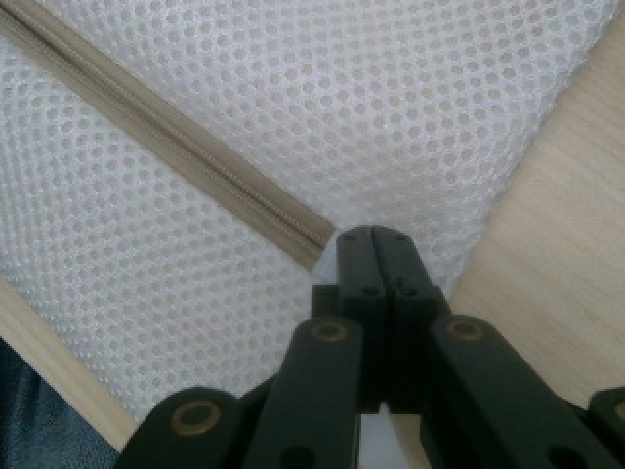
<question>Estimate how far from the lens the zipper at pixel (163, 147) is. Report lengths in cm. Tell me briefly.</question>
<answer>Its depth is about 11.5 cm.</answer>
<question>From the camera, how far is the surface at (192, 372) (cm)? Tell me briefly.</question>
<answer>Close to 10.7 cm.</answer>
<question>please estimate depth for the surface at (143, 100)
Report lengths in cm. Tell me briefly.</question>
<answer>It's 11.9 cm away.</answer>
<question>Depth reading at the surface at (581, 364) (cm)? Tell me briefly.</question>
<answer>Approximately 9.7 cm.</answer>
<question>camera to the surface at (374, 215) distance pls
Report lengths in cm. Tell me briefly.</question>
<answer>About 10.4 cm from the camera.</answer>
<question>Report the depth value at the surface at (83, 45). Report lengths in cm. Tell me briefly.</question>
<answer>The surface at (83, 45) sits about 12.3 cm away.</answer>
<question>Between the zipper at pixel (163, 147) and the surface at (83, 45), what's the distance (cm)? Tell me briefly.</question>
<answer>The distance is about 4.0 cm.</answer>
